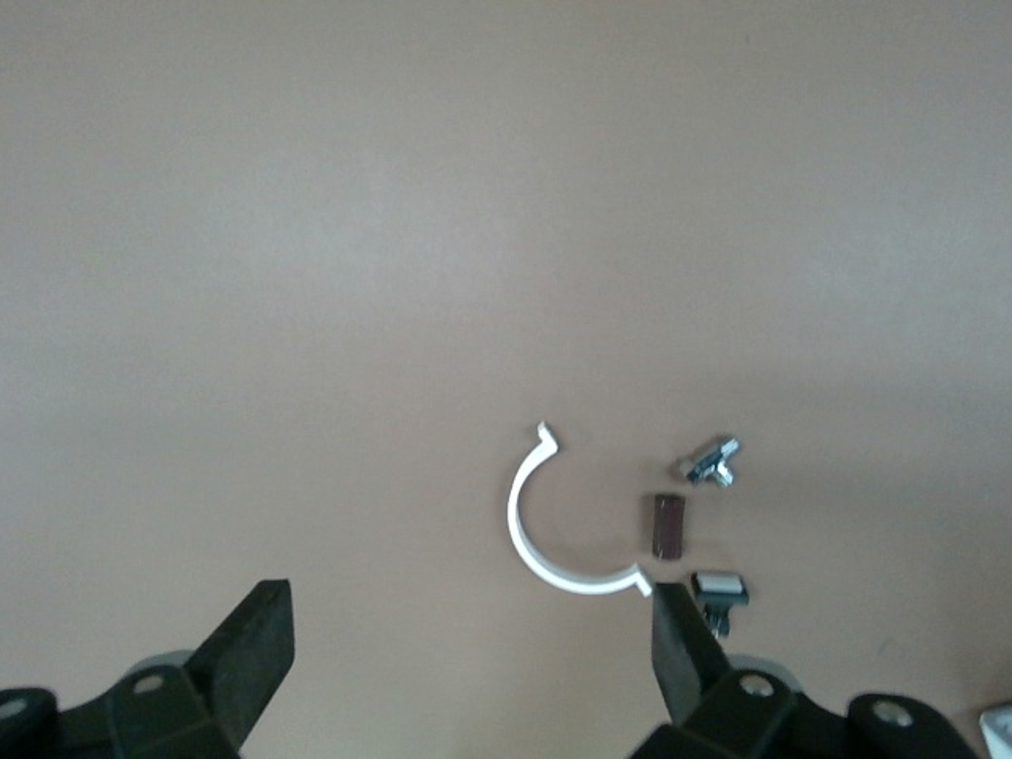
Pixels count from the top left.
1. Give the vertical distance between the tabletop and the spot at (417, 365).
Approx. 0.0 cm
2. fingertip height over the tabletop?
Approx. 45.7 cm
